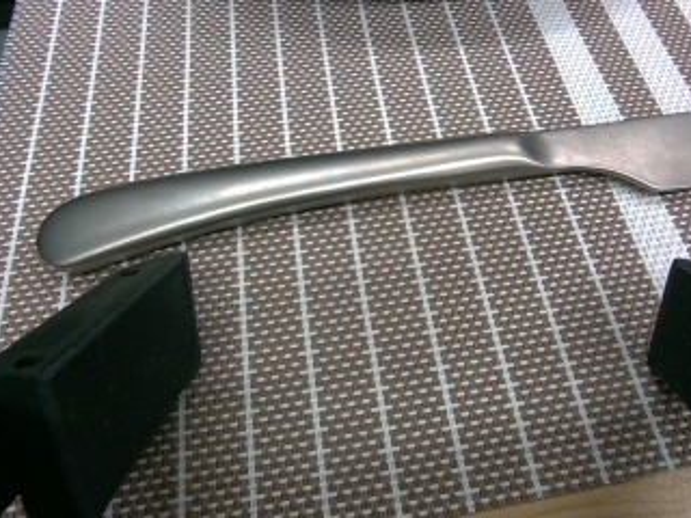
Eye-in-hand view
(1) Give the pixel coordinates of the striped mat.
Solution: <376, 324>
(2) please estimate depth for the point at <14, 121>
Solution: 5.0 in
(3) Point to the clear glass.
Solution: I'd need a view that shows the clear glass, and this one doesn't.
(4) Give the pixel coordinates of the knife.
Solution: <355, 188>
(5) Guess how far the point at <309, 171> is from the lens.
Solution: 4.3 in
